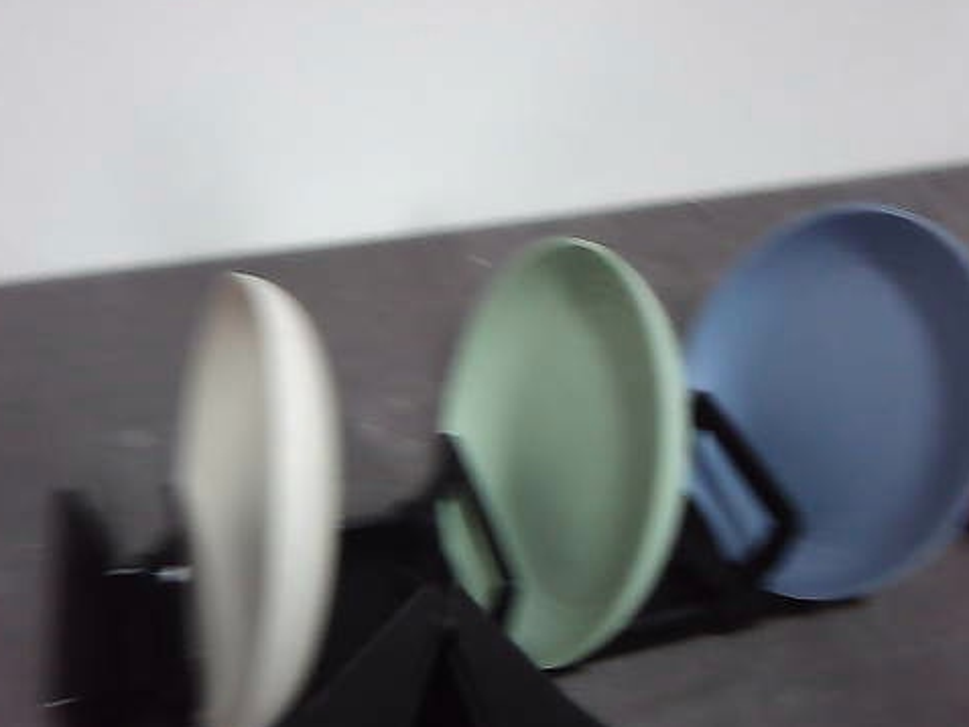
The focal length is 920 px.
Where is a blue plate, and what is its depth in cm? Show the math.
Pixel: (854, 344)
Endpoints: (801, 220), (928, 559)
Apparent size = sqrt((928 - 801)^2 + (559 - 220)^2) = 362 px
Actual size: about 18.4 cm
Distance from the camera = focal length * actual size / apparent size = 920 * 18.4 / 362 = 46.8 cm
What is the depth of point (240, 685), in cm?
34.2
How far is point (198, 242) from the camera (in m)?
0.735
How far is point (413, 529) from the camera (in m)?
0.505
